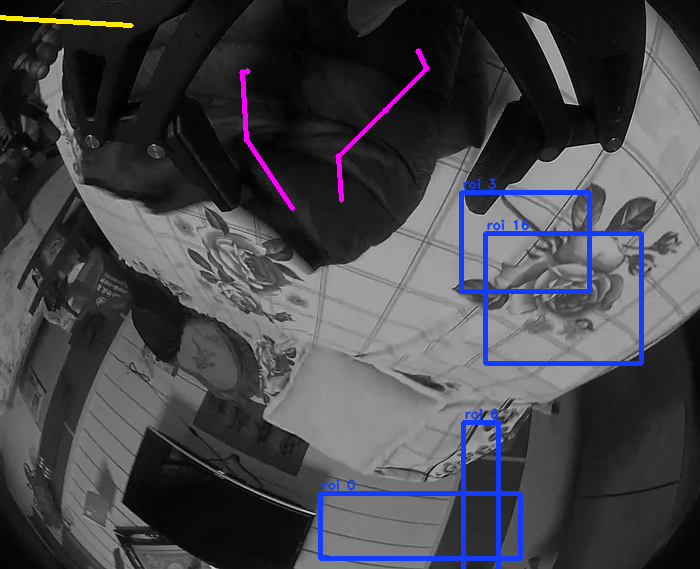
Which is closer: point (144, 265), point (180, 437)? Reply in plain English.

Point (144, 265), I think.

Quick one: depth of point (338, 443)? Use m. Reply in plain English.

It's about 0.678 metres away.

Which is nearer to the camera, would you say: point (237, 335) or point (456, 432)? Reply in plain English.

Point (456, 432) is in front.

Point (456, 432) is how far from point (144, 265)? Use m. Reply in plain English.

Around 1.107 metres, point to point.

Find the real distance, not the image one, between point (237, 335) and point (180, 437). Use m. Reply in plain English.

Around 0.552 metres.

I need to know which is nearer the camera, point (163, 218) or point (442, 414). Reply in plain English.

Point (163, 218) is in front.

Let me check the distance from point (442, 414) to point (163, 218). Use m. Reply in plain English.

approx 0.842 metres

